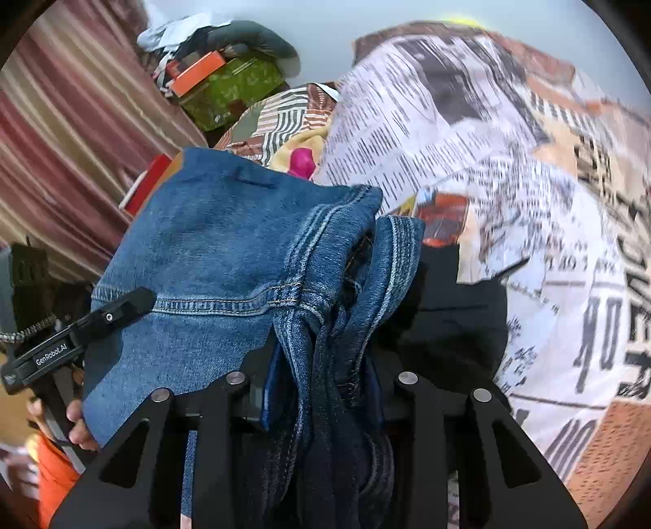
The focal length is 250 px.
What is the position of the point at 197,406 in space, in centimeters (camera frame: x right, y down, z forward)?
(-3.9, 4.4, 6.5)

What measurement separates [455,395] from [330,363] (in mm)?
50

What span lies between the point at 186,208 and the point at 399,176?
19.1cm

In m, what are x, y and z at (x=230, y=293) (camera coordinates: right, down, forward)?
(-0.047, 0.013, 0.129)

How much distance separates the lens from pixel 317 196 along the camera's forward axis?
0.16 m

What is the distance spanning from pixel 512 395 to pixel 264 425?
0.13 metres

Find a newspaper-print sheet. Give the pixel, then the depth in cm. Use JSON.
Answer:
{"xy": [529, 204], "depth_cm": 13.2}

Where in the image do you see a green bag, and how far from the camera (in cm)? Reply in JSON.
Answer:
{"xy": [236, 90], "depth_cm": 95.0}

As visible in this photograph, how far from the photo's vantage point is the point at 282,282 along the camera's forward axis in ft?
0.37

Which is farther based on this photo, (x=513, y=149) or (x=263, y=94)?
(x=263, y=94)

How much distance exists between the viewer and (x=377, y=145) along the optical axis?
9.06 inches

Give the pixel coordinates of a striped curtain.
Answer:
(61,143)

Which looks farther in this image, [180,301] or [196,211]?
[196,211]

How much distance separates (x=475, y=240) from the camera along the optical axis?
6.94 inches

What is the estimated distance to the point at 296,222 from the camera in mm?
136

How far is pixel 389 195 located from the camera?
9.10 inches

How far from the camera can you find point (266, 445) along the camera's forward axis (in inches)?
2.88

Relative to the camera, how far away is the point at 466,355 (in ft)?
0.38

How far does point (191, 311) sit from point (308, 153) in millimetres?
292

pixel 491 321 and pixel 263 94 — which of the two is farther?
pixel 263 94
